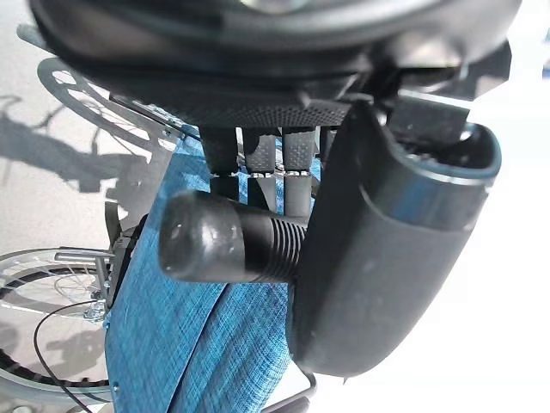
[request] How far does the spot at (128, 183) lie from the point of view of this shot?
A) 294.5 cm B) 145.9 cm C) 72.3 cm
[reply] C
[request] What's the camera depth reading for the spot at (219, 265)?
A) 10.6 cm B) 4.7 cm C) 7.1 cm
[reply] C
[request] depth check: the spot at (256, 299) beyond the spot at (82, 138)?
A) Yes B) No
[reply] B
[request] depth of the spot at (301, 280)
A) 3.7 cm B) 2.1 cm C) 1.2 cm D) 6.5 cm
[reply] D
[request] What's the depth of the spot at (222, 243) in this frame?
A) 6.9 cm B) 13.4 cm C) 25.8 cm
[reply] A
[request] If I'm looking through this camera, how far away is the spot at (290, 333)?
A) 4.4 cm B) 2.7 cm C) 7.2 cm D) 1.7 cm
[reply] C
[request] How far do you reckon the spot at (256, 299) is from the spot at (219, 265)?
A) 119.3 cm B) 60.3 cm C) 15.4 cm D) 30.4 cm
[reply] C
